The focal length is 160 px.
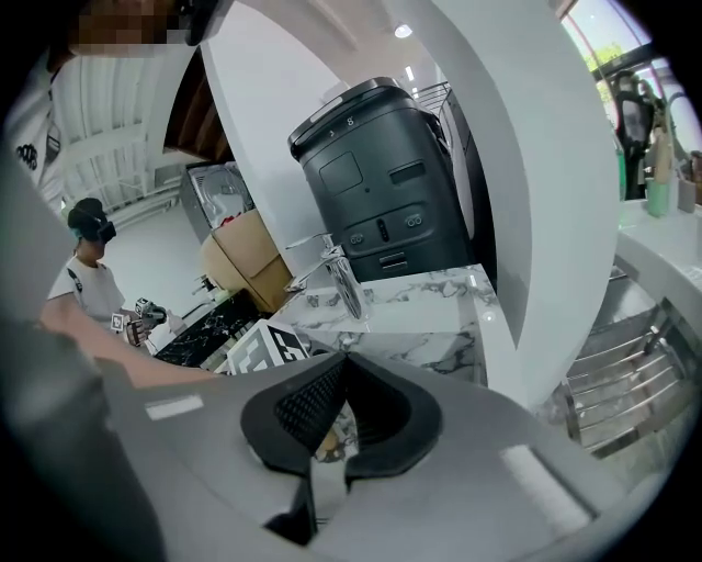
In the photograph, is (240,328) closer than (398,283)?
No

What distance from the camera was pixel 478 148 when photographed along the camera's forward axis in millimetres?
284

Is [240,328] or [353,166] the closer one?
[353,166]

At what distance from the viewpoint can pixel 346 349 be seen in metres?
0.33

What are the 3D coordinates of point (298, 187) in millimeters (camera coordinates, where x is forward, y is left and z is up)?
(818, 273, 470)

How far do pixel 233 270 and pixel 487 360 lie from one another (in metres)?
0.85

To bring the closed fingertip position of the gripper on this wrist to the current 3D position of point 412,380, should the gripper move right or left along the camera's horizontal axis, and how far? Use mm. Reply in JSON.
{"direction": "right", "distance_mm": 37}

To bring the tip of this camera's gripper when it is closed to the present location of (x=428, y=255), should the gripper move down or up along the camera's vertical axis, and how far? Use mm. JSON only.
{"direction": "up", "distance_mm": 120}

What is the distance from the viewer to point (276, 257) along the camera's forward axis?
2.589 ft

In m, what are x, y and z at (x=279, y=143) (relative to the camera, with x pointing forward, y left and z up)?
(0.726, 0.382, 0.712)

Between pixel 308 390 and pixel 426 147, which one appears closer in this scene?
pixel 308 390

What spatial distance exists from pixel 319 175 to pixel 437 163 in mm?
426

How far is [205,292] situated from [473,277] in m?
1.35

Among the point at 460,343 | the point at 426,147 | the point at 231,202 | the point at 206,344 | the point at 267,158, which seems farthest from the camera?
the point at 231,202

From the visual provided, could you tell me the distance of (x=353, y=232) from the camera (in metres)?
0.64

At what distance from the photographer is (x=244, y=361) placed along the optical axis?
0.14 meters

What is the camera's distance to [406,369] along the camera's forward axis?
0.08m

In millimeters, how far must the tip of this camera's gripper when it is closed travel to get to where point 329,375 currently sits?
23

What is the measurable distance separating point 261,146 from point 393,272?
0.87 metres

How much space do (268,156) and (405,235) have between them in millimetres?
752

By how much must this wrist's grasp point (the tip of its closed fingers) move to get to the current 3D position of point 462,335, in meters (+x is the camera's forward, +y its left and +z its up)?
(0.087, -0.161, -0.031)

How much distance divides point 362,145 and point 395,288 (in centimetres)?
48.4

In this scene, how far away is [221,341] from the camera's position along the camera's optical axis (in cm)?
57.8

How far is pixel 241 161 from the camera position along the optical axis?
60.4cm

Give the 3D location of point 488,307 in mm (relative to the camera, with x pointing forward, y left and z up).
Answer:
(156, -160, -39)

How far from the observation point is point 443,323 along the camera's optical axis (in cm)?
21.8

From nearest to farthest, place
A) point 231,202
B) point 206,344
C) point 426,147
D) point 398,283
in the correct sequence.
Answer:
point 398,283 → point 426,147 → point 206,344 → point 231,202
